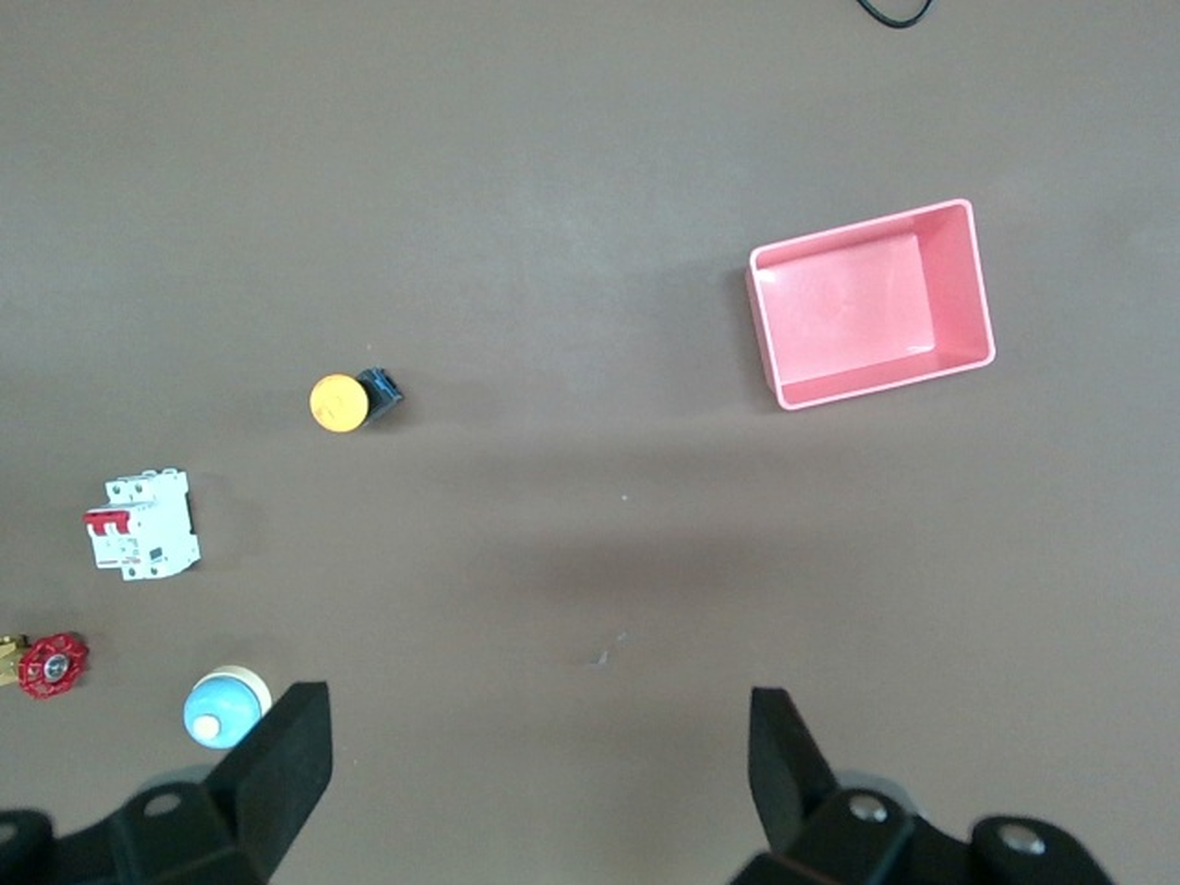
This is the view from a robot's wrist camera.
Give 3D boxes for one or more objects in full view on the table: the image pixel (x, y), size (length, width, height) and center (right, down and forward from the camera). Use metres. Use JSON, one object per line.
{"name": "white circuit breaker", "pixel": [144, 528], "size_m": [0.078, 0.044, 0.069], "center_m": [-0.339, 0.061, 0.547]}
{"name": "pink plastic bin", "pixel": [889, 301], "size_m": [0.153, 0.115, 0.056], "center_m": [0.189, -0.094, 0.504]}

